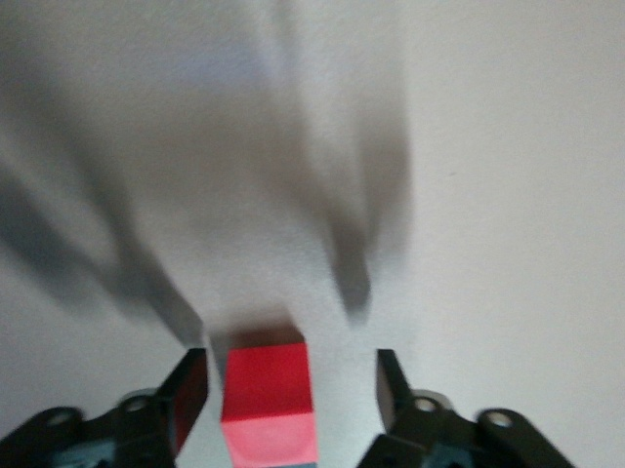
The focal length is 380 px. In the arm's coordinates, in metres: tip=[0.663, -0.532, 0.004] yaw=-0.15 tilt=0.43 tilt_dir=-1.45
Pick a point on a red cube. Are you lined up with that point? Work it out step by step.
Red cube: pixel (267, 403)
Where the gripper would land: (291, 381)
Gap right in the image ≈ -0.010 m
Gap up in the image ≈ 0.012 m, ignoring height (the point only appears below the landing spot because of the viewpoint)
Image right, in the arm's axes = (cos(yaw), sin(yaw)) = (cos(-0.15), sin(-0.15)) = (0.989, -0.149)
Image up, in the arm's axes = (-sin(yaw), cos(yaw)) = (0.149, 0.989)
Move = gap right × image right + gap up × image up = -0.010 × (0.989, -0.149) + 0.012 × (0.149, 0.989) = (-0.008, 0.013) m
Goal = tip + move = (0.663, -0.532) + (-0.008, 0.013) = (0.655, -0.519) m
Length of the move = √((-0.008)² + 0.013²) = 0.015 m
Lined up (within 0.02 m)? 0.015 < 0.02, so yes
